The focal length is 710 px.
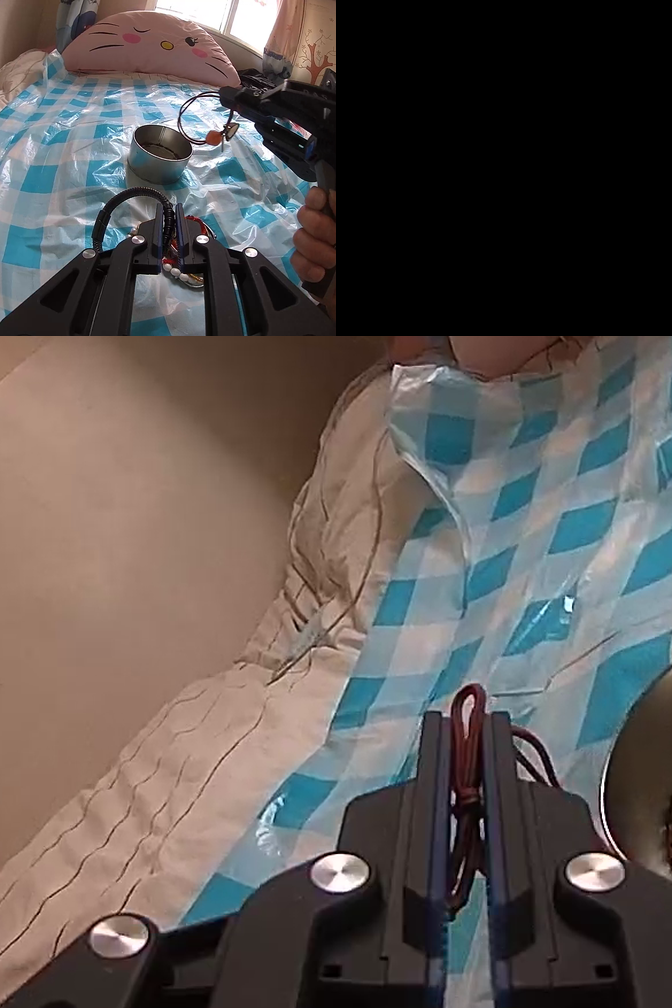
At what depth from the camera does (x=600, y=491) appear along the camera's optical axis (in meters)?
0.534

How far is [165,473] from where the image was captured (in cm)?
101.6

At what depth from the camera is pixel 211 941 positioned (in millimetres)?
84

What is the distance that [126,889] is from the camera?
52.5 cm

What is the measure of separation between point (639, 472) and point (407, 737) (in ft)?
0.887

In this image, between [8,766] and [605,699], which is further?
[8,766]

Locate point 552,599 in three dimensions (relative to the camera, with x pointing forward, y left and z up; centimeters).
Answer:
(48.2, -15.2, 5.0)

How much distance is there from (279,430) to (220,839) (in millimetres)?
789

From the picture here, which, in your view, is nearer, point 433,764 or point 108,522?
point 433,764

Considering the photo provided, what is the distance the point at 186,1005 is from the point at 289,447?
1.121 metres

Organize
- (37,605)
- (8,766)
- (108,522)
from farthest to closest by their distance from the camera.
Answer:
1. (108,522)
2. (37,605)
3. (8,766)

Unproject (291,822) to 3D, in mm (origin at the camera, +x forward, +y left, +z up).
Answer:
(524, 36, -113)

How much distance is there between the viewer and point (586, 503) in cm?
54.2

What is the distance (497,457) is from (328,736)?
1.204 ft

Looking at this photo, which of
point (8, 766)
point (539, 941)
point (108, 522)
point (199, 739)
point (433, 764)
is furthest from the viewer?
point (108, 522)

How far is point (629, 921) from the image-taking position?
7.1 centimetres

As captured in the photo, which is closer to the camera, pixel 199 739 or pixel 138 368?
pixel 199 739

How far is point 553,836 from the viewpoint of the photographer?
3.63 inches

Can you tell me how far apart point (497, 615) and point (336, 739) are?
0.169 meters

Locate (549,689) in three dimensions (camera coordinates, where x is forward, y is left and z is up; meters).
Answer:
(0.397, -0.123, -0.011)

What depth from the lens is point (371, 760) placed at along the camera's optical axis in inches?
21.21

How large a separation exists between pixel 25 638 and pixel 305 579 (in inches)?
15.18

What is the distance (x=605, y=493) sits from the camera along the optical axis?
20.72 inches
